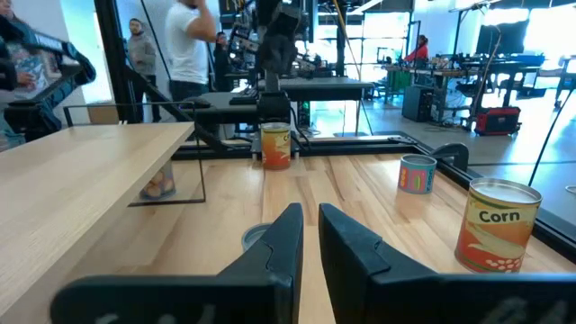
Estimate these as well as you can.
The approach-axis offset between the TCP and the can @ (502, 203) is 179 millimeters.
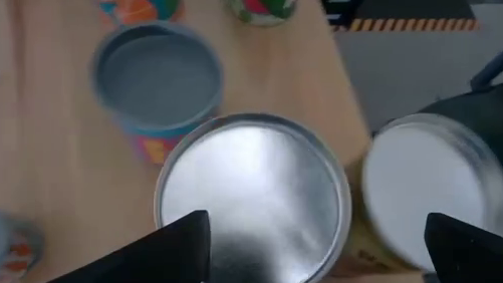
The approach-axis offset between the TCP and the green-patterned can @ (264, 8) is 165 millimeters.
